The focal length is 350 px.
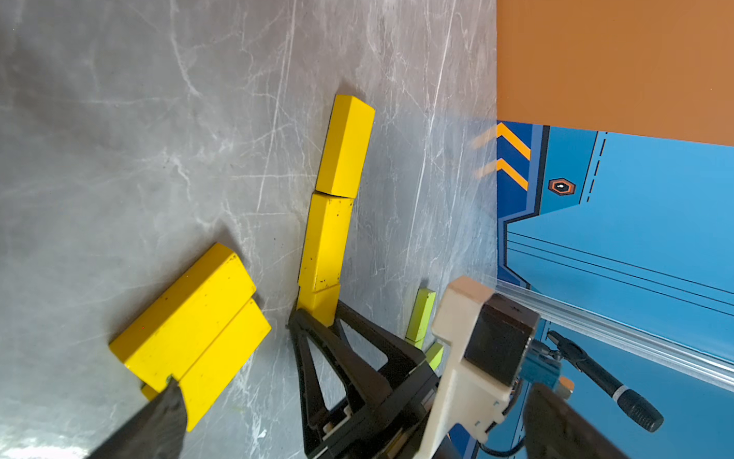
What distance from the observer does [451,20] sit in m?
0.334

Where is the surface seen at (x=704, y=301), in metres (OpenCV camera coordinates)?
(0.640, 0.125, 0.687)

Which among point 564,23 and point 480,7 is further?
point 564,23

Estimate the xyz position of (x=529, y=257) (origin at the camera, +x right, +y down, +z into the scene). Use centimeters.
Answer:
(39.2, 6.0, 86.0)

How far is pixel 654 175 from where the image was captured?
0.538 m

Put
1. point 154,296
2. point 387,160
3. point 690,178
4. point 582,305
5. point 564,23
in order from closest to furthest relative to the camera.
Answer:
point 154,296 < point 387,160 < point 564,23 < point 690,178 < point 582,305

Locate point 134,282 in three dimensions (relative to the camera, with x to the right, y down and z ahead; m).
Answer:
(-0.098, 0.020, 0.146)

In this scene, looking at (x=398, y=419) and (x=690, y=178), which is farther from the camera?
(x=690, y=178)

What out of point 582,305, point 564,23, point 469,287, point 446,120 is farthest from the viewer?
point 582,305

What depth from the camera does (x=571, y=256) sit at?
781 millimetres

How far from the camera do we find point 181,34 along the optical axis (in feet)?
0.437

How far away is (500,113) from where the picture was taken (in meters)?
0.563

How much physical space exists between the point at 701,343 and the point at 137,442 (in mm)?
1064

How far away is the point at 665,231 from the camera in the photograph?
0.608 metres

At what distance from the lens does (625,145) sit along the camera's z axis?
52.1 cm

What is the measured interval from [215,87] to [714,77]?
1.727 feet

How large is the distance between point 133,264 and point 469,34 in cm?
38.5

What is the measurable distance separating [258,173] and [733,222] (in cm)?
70.7

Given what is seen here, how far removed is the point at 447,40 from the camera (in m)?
0.337

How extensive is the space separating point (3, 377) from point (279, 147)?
0.453 feet

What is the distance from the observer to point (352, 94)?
23.4 cm

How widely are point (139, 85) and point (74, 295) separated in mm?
77

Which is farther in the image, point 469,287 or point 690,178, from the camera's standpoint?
point 690,178
